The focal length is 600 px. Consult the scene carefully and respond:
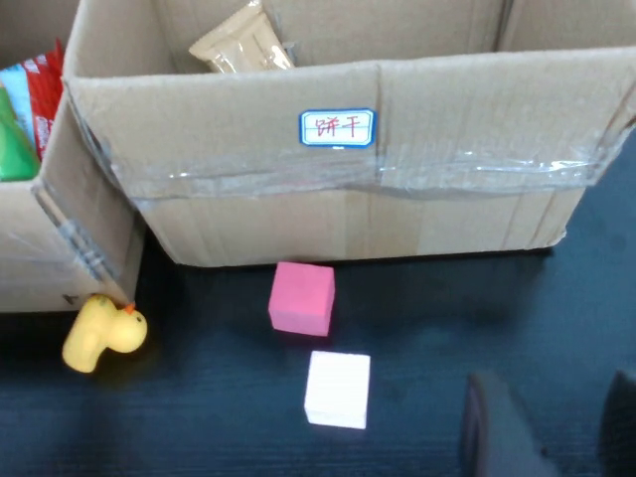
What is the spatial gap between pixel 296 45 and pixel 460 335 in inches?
10.11

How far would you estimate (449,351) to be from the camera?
1.339ft

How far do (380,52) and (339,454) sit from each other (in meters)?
0.31

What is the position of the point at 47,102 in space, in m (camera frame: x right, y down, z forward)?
(-0.187, -0.104, 0.424)

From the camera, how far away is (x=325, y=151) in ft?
1.10

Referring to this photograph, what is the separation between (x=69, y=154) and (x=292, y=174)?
12.6 cm

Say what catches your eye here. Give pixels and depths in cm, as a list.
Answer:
- duck (102,334): 40.6 cm

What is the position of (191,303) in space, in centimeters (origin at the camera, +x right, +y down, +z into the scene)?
(-9.1, 3.8, 43.8)

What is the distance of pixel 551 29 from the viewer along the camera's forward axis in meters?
0.40

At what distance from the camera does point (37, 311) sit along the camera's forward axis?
1.430 feet

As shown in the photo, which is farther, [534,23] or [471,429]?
[534,23]

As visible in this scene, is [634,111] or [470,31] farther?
[470,31]

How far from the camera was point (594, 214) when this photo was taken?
46.3 cm

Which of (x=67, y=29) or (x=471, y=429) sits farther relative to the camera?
(x=67, y=29)

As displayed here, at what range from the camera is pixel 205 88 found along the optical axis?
0.30m

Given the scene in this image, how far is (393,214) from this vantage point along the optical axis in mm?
392

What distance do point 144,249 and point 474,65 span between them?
286mm

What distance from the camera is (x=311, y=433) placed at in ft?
1.26
